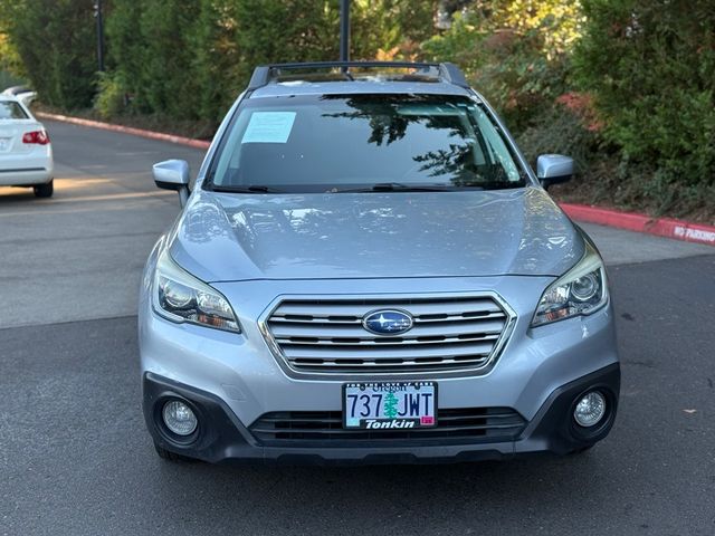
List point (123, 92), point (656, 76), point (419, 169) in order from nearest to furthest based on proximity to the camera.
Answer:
1. point (419, 169)
2. point (656, 76)
3. point (123, 92)

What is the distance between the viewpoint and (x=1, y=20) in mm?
39031

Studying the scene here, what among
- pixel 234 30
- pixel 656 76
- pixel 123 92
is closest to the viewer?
pixel 656 76

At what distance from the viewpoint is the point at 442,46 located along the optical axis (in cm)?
1648

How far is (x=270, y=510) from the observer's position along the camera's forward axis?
3.61 m

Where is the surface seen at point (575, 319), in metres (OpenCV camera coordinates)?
(0.81, 0.19, 3.40)

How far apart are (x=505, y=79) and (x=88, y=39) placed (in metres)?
26.4

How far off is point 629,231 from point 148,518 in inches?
293

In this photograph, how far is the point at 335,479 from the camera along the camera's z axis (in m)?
3.87

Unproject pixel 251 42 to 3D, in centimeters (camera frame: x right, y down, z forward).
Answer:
(-234, -500, 2031)

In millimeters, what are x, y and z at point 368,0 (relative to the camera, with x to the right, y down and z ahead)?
(224, -5657, 19344)

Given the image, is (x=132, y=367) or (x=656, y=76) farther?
(x=656, y=76)

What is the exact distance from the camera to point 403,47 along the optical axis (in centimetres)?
1947

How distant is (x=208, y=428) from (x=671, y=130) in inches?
313

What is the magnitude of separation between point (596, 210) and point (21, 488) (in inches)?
318

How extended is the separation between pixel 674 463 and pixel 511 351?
49.0 inches

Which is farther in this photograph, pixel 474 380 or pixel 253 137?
pixel 253 137

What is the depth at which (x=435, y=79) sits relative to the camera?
5.52 m

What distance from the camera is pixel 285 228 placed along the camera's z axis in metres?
3.77

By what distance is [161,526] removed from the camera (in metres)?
3.49

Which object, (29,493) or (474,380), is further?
(29,493)

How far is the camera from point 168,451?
147 inches

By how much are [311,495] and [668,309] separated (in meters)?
3.71
